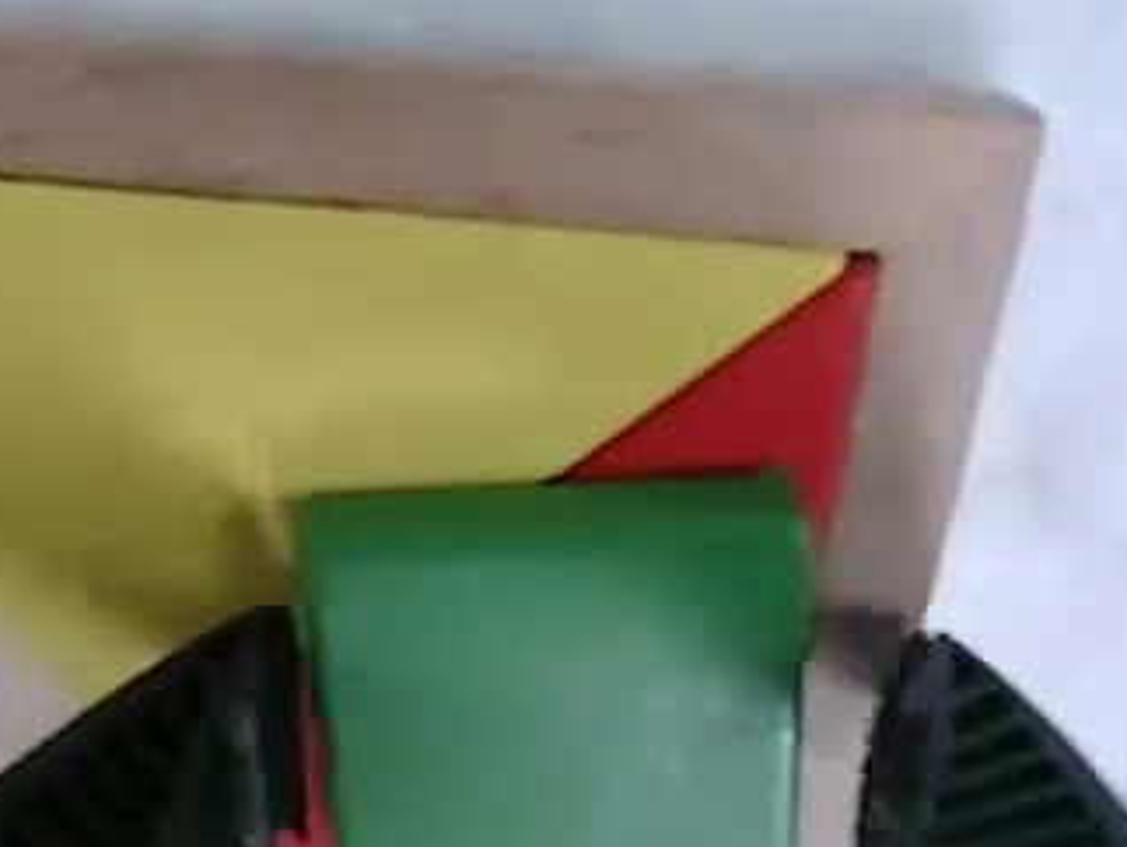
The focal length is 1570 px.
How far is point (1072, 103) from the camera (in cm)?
11.3
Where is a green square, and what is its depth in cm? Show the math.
Pixel: (558, 666)
Edge pixels: (328, 716), (797, 694)
Apparent size = √((797 − 328)² + (716 − 694)²) = 470 px
Physical size ≈ 3.6 cm
Distance = focal length × physical size / apparent size = 1570 × 3.6 / 470 = 12.0 cm
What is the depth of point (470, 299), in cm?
11.4
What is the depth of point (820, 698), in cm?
12.8
